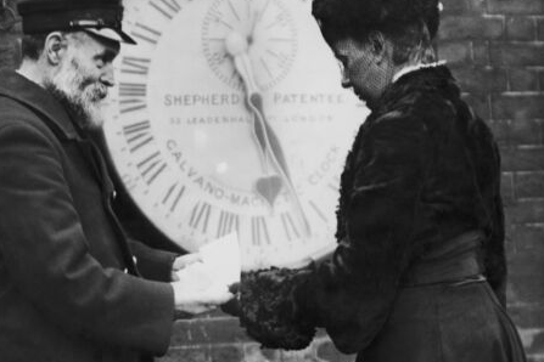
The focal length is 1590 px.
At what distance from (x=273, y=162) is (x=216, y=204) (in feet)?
0.87

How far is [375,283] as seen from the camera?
3712 mm

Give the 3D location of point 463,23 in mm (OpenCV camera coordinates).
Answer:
(728, -600, 6049)

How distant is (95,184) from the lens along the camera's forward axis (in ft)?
13.0

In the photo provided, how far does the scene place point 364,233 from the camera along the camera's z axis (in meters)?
3.69

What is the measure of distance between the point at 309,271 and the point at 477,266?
16.4 inches

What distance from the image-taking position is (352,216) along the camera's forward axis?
3.71m

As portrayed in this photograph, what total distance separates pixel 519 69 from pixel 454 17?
35cm

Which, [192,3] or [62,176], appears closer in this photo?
[62,176]

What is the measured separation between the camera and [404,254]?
3715mm

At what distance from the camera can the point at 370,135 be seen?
3.74m

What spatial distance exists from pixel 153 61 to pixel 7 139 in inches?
74.9

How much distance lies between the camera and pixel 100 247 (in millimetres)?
3897

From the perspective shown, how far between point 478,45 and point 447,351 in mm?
2489

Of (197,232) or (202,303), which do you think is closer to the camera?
(202,303)

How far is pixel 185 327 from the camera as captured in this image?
18.6ft

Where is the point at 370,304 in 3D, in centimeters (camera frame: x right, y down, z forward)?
(23, 29, 373)

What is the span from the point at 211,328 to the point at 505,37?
162cm

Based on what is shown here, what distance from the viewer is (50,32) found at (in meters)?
3.95

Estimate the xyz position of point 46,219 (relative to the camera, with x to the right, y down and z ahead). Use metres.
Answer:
(-0.52, 0.09, 3.67)

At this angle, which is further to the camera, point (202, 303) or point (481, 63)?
point (481, 63)
